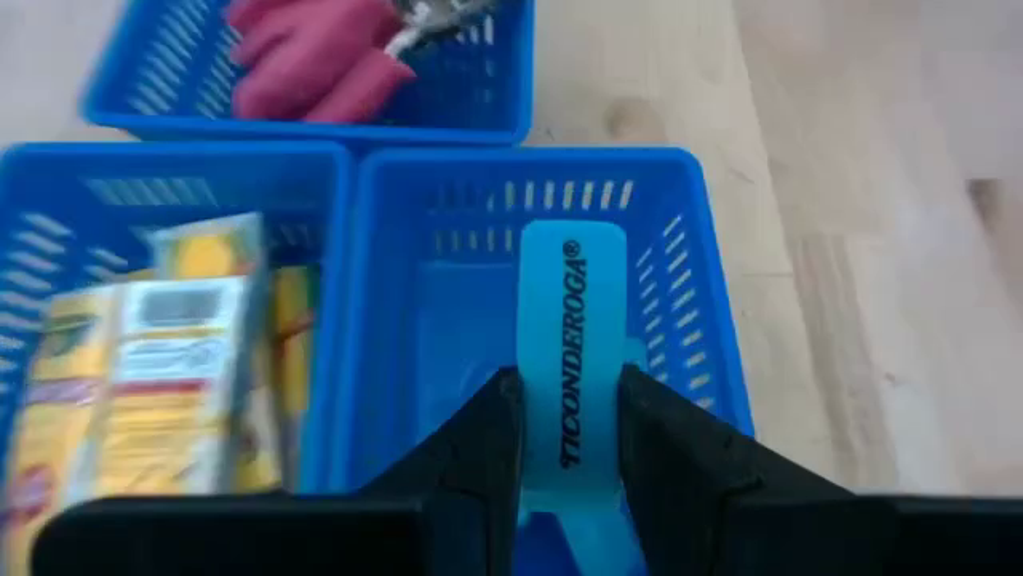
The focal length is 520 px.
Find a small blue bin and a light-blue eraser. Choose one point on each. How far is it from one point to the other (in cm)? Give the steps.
Small blue bin: at (165, 80), depth: about 19.7 cm
Light-blue eraser: at (569, 336), depth: about 9.8 cm
Gap in the image plane: about 17.1 cm
Depth gap = 19.7 - 9.8 = 9.9 cm
Total distance = sqrt(gap in the image plane^2 + depth gap^2) = sqrt(17.1^2 + 9.9^2) = 19.8 cm
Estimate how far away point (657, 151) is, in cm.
17.2
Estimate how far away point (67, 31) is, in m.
0.261
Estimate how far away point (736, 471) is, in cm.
6.3
